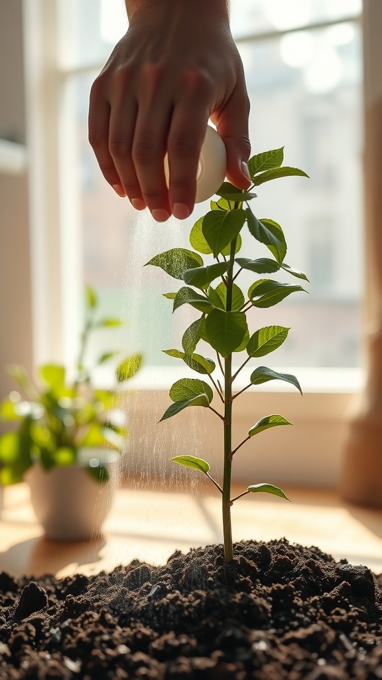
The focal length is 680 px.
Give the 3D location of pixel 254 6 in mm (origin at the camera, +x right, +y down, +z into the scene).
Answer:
(172, -904, 1844)

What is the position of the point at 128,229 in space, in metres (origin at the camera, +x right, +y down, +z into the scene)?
(-0.19, -0.34, 2.11)

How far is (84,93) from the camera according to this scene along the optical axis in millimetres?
2105

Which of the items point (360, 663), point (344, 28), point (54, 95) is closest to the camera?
point (360, 663)

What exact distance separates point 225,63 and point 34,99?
62.7 inches

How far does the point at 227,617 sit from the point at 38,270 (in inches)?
63.1

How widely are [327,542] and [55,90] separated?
1616mm

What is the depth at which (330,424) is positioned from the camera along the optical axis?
1.62m

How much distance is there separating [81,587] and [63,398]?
0.86 m

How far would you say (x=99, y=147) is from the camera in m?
0.59

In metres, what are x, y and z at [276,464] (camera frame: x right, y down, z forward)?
(0.21, 0.30, 1.66)

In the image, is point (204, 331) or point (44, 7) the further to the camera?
point (44, 7)

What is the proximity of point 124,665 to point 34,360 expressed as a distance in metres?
1.54

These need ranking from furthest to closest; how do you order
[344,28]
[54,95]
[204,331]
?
[54,95] > [344,28] > [204,331]

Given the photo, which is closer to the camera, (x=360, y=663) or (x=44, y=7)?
(x=360, y=663)

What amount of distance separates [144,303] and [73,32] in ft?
5.69

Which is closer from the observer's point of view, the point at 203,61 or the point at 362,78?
the point at 203,61

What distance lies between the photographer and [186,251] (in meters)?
0.65

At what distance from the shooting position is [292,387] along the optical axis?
1.67 metres

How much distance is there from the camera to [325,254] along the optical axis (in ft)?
6.12

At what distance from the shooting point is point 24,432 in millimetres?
1385

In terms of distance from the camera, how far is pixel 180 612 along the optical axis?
59cm

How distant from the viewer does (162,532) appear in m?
0.69
